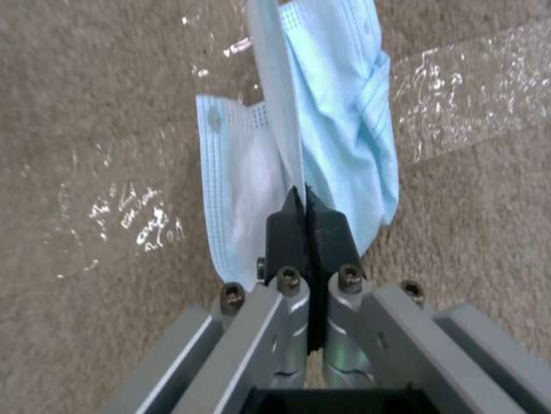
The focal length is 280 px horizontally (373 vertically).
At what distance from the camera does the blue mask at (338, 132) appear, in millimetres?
I'd say 141 millimetres.
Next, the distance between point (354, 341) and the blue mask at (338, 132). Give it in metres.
My estimate is 0.080 metres.
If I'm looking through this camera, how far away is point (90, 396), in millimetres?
It's roughly 141 millimetres from the lens.
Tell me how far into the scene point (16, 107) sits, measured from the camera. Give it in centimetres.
The depth is 14.0 centimetres.
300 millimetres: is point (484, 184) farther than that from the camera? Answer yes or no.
no
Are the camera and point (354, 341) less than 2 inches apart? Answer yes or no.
no
